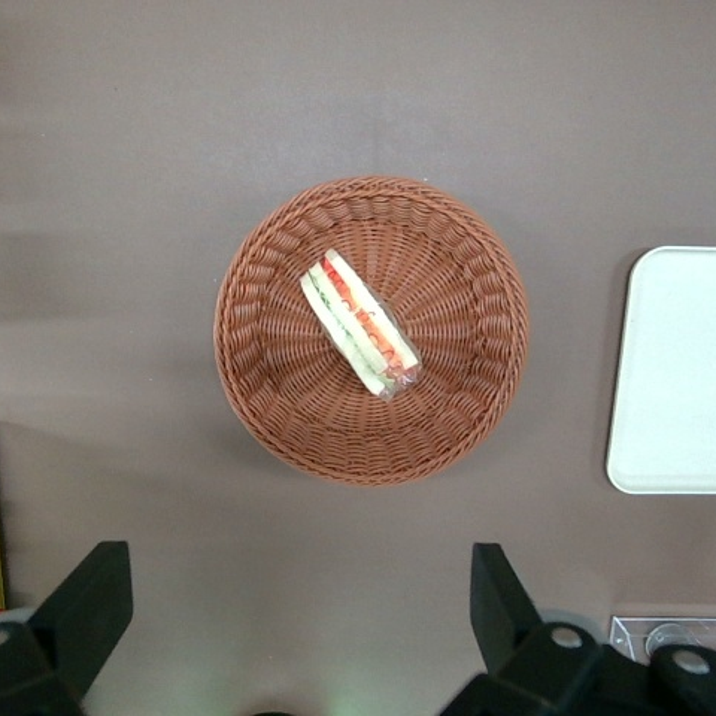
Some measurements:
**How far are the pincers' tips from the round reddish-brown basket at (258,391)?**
approx. 0.415 m

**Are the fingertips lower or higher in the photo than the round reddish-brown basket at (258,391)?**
lower

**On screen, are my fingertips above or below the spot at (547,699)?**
above

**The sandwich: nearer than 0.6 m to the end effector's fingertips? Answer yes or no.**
yes

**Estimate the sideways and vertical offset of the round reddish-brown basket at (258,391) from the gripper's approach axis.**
left 0.074 m; down 0.041 m

